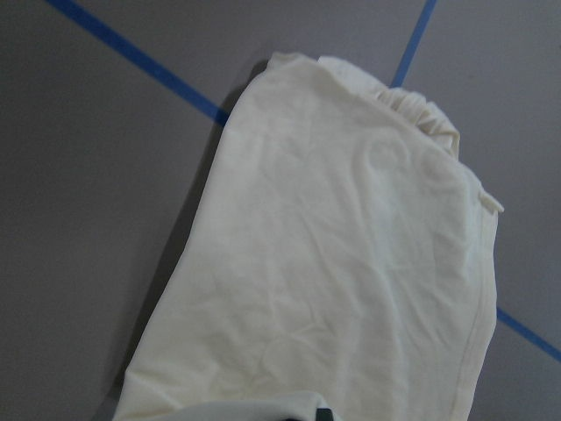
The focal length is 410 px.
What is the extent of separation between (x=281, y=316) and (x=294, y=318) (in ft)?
0.033

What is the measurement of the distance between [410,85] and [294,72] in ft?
0.442

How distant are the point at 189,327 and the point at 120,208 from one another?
0.279 ft

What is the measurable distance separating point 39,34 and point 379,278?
0.280 metres

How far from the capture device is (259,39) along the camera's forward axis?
30.7 cm

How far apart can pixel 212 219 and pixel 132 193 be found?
0.052 m

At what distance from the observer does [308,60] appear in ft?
1.012

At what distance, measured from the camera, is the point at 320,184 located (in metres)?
0.301

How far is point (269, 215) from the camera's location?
0.284 metres

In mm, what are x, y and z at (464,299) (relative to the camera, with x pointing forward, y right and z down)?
(366, 164, 78)

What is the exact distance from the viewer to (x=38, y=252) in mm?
226

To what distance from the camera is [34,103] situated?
0.233 m

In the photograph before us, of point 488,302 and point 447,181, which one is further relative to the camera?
point 488,302

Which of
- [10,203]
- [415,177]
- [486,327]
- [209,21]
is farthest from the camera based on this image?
[486,327]

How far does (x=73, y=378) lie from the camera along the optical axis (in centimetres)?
22.8

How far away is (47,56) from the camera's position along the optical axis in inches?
9.37

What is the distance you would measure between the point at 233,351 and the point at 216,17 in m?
0.232

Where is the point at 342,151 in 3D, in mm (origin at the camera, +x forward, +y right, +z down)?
(313, 47, -47)

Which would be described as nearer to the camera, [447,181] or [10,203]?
[10,203]

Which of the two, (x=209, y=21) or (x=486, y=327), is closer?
(x=209, y=21)

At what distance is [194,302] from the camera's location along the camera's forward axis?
25.6 cm

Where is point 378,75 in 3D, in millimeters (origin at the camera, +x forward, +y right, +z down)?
(360, 86, -121)

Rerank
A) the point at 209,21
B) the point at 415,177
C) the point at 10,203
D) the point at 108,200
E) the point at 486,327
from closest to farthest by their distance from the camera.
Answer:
1. the point at 10,203
2. the point at 108,200
3. the point at 209,21
4. the point at 415,177
5. the point at 486,327
